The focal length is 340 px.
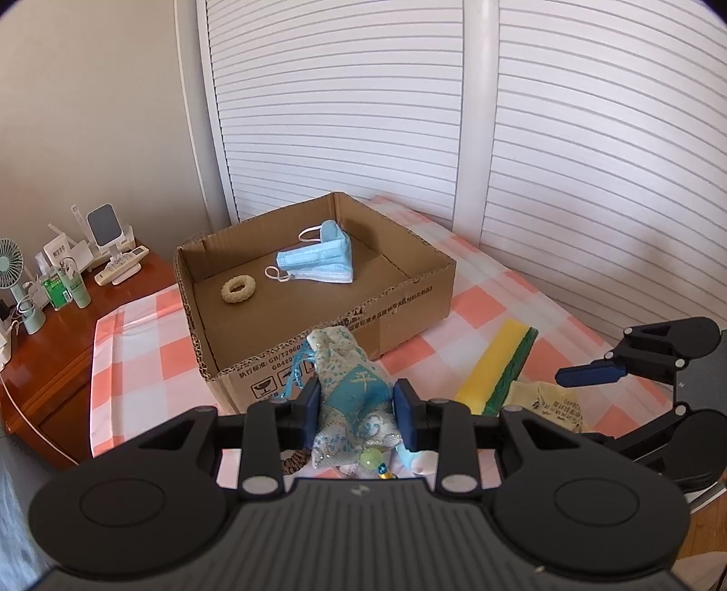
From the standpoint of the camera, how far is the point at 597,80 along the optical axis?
272 mm

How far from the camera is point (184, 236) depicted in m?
0.946

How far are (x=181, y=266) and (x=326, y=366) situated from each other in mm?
317

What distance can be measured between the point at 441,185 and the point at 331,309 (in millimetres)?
326

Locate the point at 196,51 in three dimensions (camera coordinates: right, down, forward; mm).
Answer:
(-463, -714, 672)

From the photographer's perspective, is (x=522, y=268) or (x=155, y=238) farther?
(x=155, y=238)

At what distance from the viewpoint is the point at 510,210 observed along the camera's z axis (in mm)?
463

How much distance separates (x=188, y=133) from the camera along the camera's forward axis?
80.6cm

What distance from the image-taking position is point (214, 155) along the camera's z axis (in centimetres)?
89.2

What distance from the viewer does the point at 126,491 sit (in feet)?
0.161

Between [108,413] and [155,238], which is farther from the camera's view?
[155,238]

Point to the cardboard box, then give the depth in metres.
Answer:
(409, 299), 0.309 metres

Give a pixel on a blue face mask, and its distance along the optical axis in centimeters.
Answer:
[317,261], 38.0 centimeters

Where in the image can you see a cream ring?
(239, 289)

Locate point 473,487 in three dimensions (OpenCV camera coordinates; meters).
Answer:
(0.022, 0.036, 0.058)

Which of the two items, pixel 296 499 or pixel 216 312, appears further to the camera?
pixel 216 312

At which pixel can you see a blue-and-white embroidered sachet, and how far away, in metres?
[350, 377], 0.142 metres

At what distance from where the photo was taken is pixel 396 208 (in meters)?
0.594

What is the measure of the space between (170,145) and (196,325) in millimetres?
779

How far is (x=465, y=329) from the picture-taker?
363mm

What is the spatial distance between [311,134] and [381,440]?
682mm

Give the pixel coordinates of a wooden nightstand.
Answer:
(68, 345)
